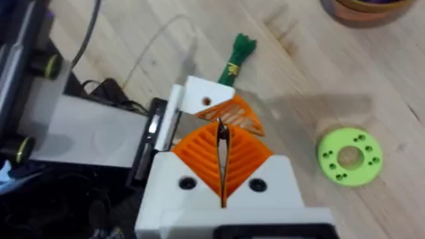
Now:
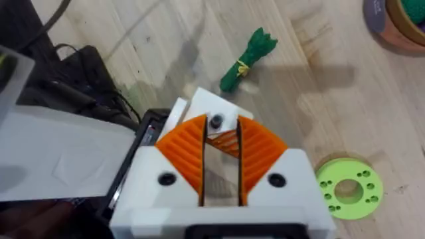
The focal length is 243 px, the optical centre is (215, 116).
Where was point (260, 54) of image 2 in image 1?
[244, 54]
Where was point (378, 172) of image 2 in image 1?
[374, 135]
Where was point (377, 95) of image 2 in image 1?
[353, 66]
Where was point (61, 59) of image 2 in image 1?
[88, 93]
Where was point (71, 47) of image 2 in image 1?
[95, 82]
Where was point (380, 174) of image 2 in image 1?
[376, 137]
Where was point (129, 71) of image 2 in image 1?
[143, 92]
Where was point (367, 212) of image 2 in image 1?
[372, 175]
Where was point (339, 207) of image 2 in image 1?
[345, 175]
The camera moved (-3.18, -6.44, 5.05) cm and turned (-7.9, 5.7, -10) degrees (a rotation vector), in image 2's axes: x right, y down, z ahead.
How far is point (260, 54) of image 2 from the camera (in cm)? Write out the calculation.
Same point in image 1: (244, 54)
Lens distortion: small
Corrected for the turn = (244, 54) rotated by (7.9, -5.7, 10) degrees = (234, 22)
Disparity in y = 22 - 54 = -32 px
Pixels from centre = 22 - 116 = -94 px
Depth = (focal length * move down - pixels from centre * move ahead) / disparity = (243 * (-6.44) - (-94) * 5.05) / (-32) = (-1564.92 - (-474.7)) / (-32) = -1090.22 / (-32) = 34.1 cm
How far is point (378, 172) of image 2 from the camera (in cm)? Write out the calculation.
Same point in image 1: (374, 135)
Lens distortion: small
Corrected for the turn = (374, 135) rotated by (7.9, -5.7, 10) degrees = (338, 125)
Disparity in y = 125 - 172 = -47 px
Pixels from centre = 125 - 116 = 9 px
Depth = (focal length * move down - pixels from centre * move ahead) / disparity = (243 * (-6.44) - 9 * 5.05) / (-47) = (-1564.92 - 45.45) / (-47) = -1610.37 / (-47) = 34.3 cm
